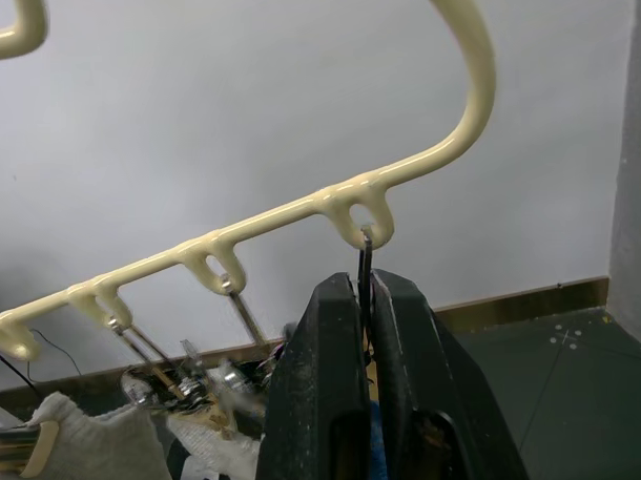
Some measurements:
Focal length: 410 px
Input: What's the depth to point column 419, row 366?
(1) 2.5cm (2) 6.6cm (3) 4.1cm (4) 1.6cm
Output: 2
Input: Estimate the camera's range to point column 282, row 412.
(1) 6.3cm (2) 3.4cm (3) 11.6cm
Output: 1
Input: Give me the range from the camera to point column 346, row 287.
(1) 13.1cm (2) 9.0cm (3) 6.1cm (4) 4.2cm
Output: 2
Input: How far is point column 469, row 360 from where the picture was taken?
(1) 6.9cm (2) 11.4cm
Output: 1
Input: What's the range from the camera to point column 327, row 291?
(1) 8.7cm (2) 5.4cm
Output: 1
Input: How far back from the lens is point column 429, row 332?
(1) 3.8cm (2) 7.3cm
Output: 2
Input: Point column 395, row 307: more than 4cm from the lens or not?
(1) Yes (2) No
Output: 1
